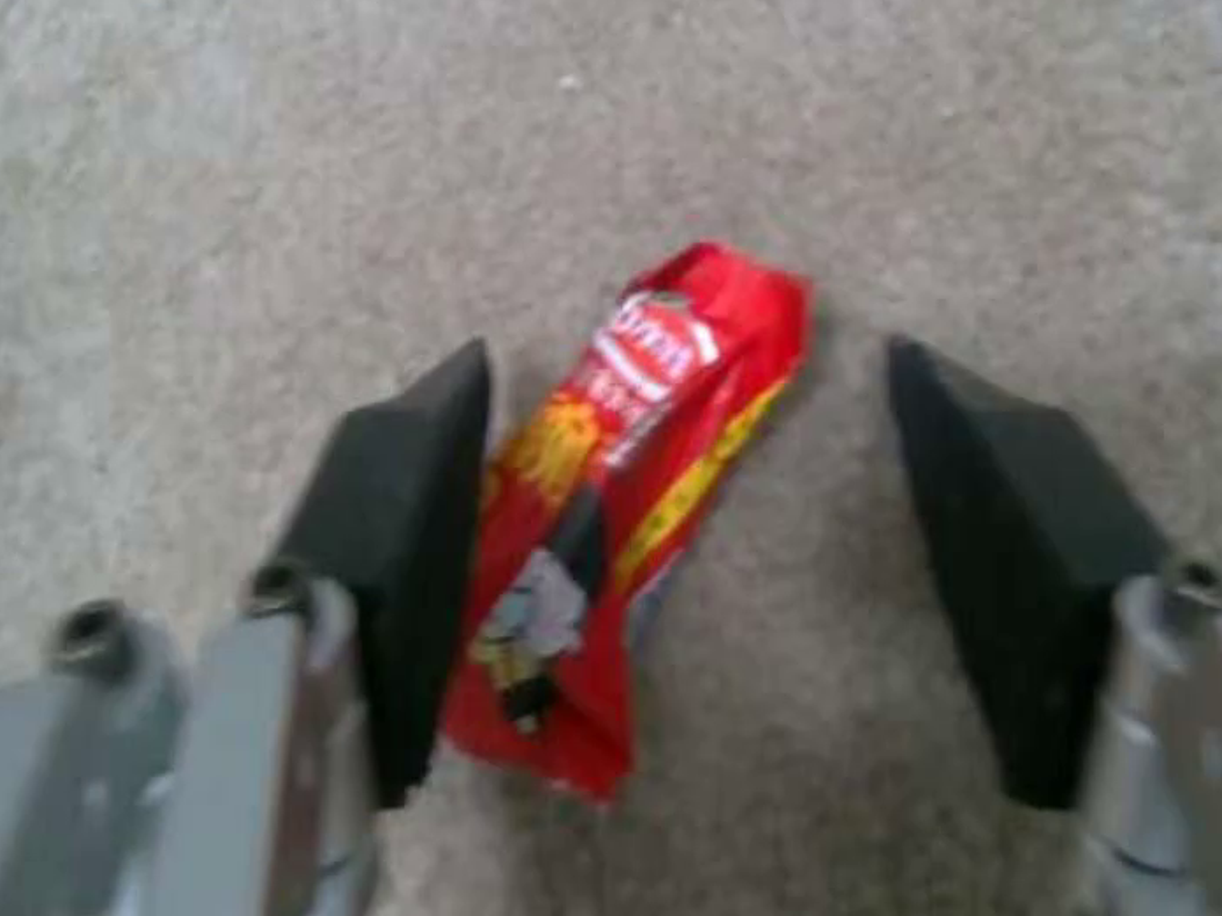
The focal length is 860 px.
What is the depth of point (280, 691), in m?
0.070
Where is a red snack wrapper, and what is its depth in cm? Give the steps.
Position in the image: (595, 500)
Opposite edges: (496, 457), (690, 538)
Span in the image = √((690 − 496)² + (538 − 457)²) = 210 px
Real span ≈ 3.0 cm
Distance = focal length × real span ÷ span in the image = 860 × 3.0 ÷ 210 = 12.3 cm
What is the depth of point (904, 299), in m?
0.136
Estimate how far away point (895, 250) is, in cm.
13.9
